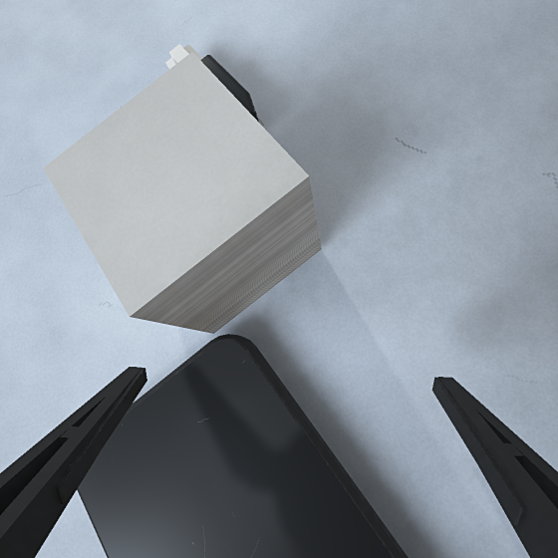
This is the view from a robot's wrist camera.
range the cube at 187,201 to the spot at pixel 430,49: 11.3 cm
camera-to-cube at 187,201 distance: 6.9 cm
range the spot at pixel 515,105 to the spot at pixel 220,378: 13.0 cm
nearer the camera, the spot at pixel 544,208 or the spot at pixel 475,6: The spot at pixel 544,208
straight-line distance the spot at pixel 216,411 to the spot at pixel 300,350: 3.0 cm
